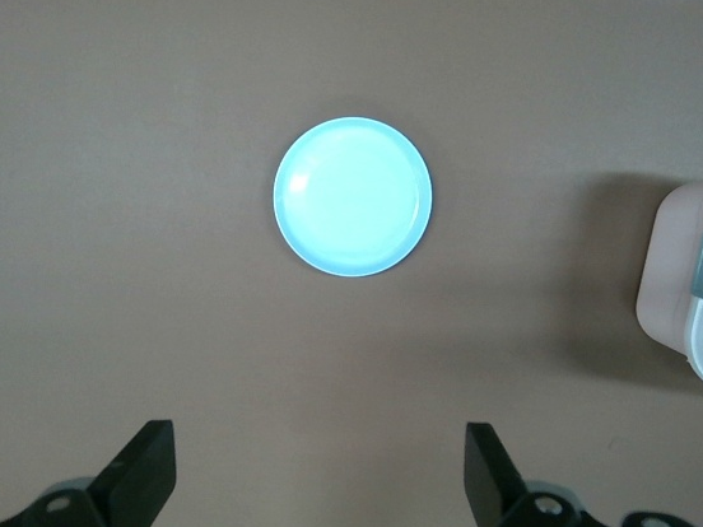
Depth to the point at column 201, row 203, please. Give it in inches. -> 23.4 in
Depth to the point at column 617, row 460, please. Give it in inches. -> 24.8 in
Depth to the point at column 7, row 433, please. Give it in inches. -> 24.4 in
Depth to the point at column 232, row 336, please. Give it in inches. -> 24.0 in
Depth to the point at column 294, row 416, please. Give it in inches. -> 24.4 in
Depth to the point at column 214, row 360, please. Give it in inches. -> 24.1 in
